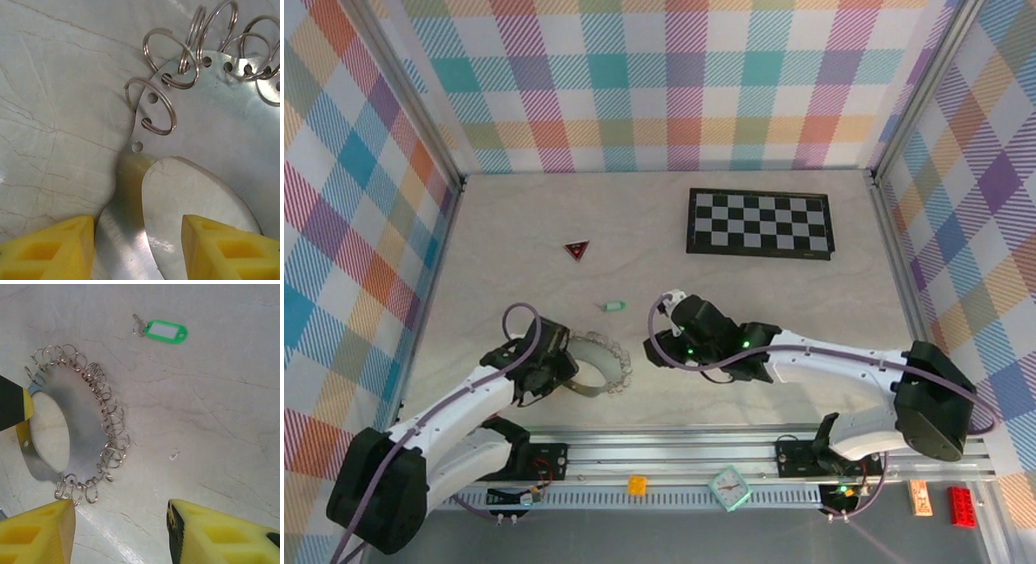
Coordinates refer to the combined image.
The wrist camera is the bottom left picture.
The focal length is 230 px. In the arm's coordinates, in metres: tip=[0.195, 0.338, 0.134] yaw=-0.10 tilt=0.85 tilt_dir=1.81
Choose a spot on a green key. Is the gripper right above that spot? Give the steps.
Green key: pixel (165, 331)
Going straight down, the gripper lands at: (170, 506)
Offset right in the image ≈ 0.011 m (as if seen from straight overhead; perspective puts the point's pixel left of the landing spot)
Offset up in the image ≈ 0.179 m
Image right, in the arm's axes = (cos(yaw), sin(yaw)) = (cos(-0.10), sin(-0.10)) = (0.995, -0.100)
Image up, in the arm's axes = (-sin(yaw), cos(yaw)) = (0.100, 0.995)
Move = offset right × image right + offset up × image up = 0.011 × (0.995, -0.100) + 0.179 × (0.100, 0.995) = (0.029, 0.177) m
Target = tip + move = (0.195, 0.338) + (0.029, 0.177) = (0.224, 0.515) m
Length of the move = √(0.029² + 0.177²) = 0.179 m
Lined up (within 0.02 m)? 0.179 ≥ 0.02, so no
